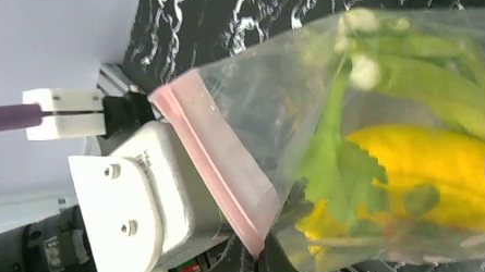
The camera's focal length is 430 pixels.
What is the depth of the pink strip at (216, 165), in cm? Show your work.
Physical span ≈ 1.7 cm
Endpoints: (201, 176), (244, 148)
Span in the image = √((244 - 201)² + (176 - 148)²) = 51 px
Depth = focal length × physical span / span in the image = 430 × 1.7 / 51 = 14.3 cm
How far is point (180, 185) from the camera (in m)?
0.126
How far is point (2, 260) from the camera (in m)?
0.194
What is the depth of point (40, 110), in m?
0.125
